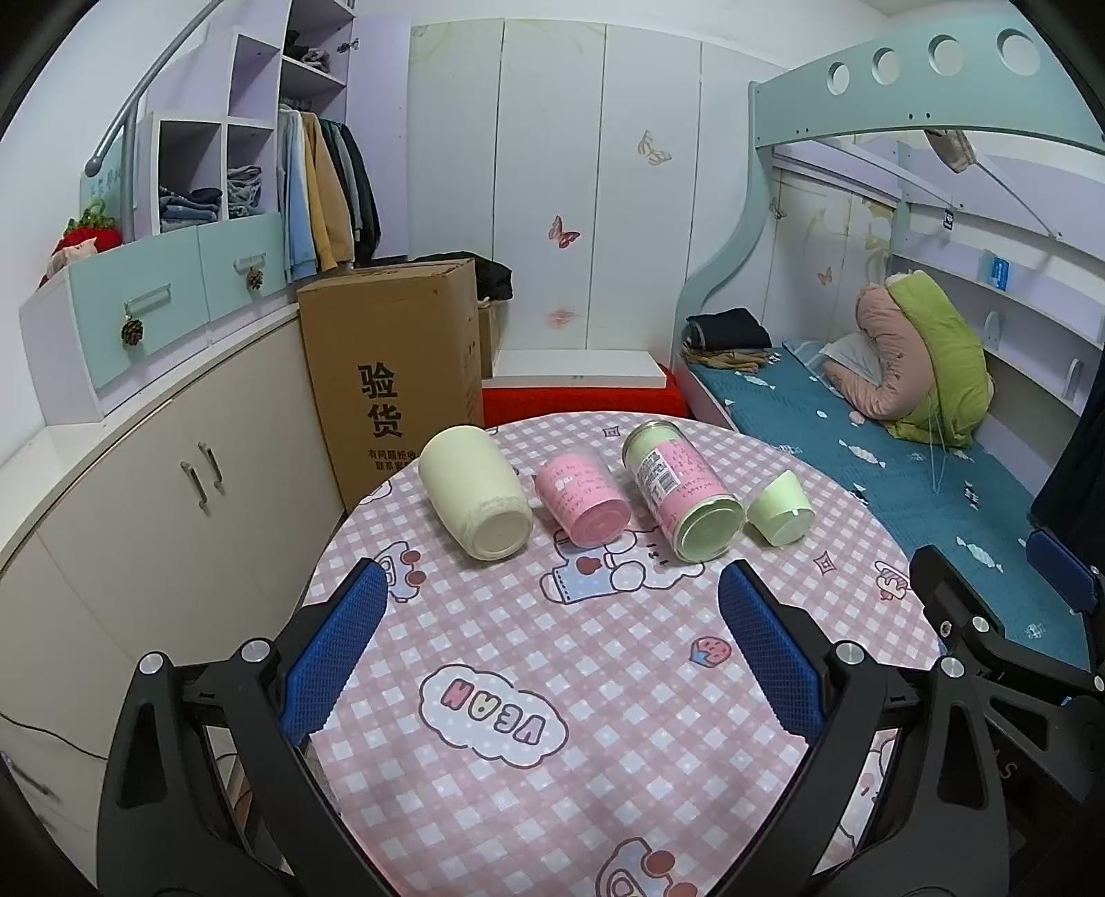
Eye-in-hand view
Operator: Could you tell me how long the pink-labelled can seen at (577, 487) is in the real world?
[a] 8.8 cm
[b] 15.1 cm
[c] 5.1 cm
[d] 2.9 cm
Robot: [a] 8.8 cm
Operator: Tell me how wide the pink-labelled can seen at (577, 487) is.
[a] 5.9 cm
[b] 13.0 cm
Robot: [a] 5.9 cm
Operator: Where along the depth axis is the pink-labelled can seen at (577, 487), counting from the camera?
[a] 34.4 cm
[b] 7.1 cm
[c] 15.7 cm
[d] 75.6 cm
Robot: [a] 34.4 cm
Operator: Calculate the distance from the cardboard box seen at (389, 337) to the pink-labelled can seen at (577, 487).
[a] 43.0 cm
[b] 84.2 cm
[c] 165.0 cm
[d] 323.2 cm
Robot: [b] 84.2 cm
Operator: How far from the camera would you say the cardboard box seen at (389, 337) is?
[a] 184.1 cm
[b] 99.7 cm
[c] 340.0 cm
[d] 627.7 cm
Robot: [b] 99.7 cm
